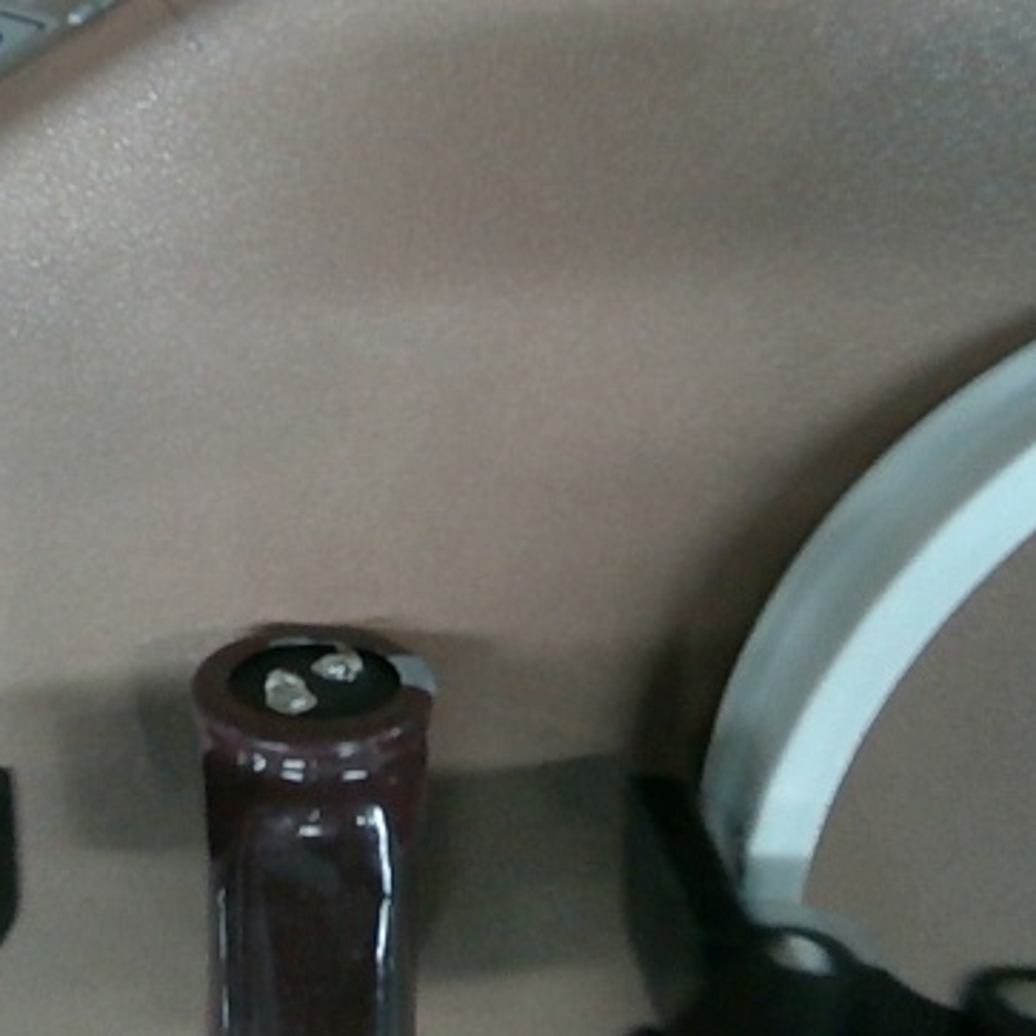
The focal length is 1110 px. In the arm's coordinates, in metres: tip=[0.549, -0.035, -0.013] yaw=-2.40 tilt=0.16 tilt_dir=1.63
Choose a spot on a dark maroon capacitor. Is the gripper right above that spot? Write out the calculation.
Dark maroon capacitor: at (312, 869)
Where the gripper would land: (319, 841)
Error right in the image: about 0.005 m
Error up in the image: about 0.019 m (as if seen from straight overhead; perspective puts the point's pixel below the landing spot)
Image right, in the arm's axes = (cos(yaw), sin(yaw)) = (cos(-2.40), sin(-2.40)) = (-0.737, -0.675)
Image up, in the arm's axes = (-sin(yaw), cos(yaw)) = (0.675, -0.737)
Move = error right * image right + error up * image up = 0.005 * (-0.737, -0.675) + 0.019 * (0.675, -0.737) = (0.009, -0.017) m
New position = tip + move = (0.549, -0.035) + (0.009, -0.017) = (0.558, -0.052) m
Length of the move = sqrt(0.009^2 + (-0.017)^2) = 0.019 m
Lined up (within 0.02 m)? 0.019 < 0.02, so yes
